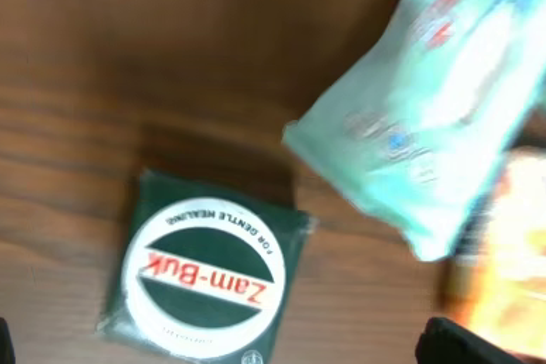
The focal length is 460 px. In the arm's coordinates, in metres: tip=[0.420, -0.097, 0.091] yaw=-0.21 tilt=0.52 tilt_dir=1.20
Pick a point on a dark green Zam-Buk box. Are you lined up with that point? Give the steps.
Dark green Zam-Buk box: at (196, 304)
Going straight down, the gripper lands at: (189, 289)
Offset right in the picture ≈ 0.002 m
Offset up in the picture ≈ -0.005 m
Picture right, in the arm's axes = (cos(yaw), sin(yaw)) = (cos(-0.21), sin(-0.21)) = (0.978, -0.208)
Picture up, in the arm's axes = (-sin(yaw), cos(yaw)) = (0.208, 0.978)
Move = offset right × picture right + offset up × picture up = 0.002 × (0.978, -0.208) + (-0.005) × (0.208, 0.978) = (0.001, -0.005) m
Target = tip + move = (0.420, -0.097) + (0.001, -0.005) = (0.421, -0.102) m
Distance to move = √(0.001² + (-0.005)²) = 0.005 m
Lined up (within 0.02 m)? 0.005 < 0.02, so yes
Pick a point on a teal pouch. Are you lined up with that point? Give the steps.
Teal pouch: at (402, 134)
Going straight down, the gripper lands at: (189, 289)
Offset right in the picture ≈ 0.071 m
Offset up in the picture ≈ 0.054 m
Picture right, in the arm's axes = (cos(yaw), sin(yaw)) = (cos(-0.21), sin(-0.21)) = (0.978, -0.208)
Picture up, in the arm's axes = (-sin(yaw), cos(yaw)) = (0.208, 0.978)
Move = offset right × picture right + offset up × picture up = 0.071 × (0.978, -0.208) + 0.054 × (0.208, 0.978) = (0.081, 0.038) m
Target = tip + move = (0.420, -0.097) + (0.081, 0.038) = (0.501, -0.059) m
Distance to move = √(0.081² + 0.038²) = 0.089 m
Lined up (within 0.02 m)? 0.089 ≥ 0.02, so no
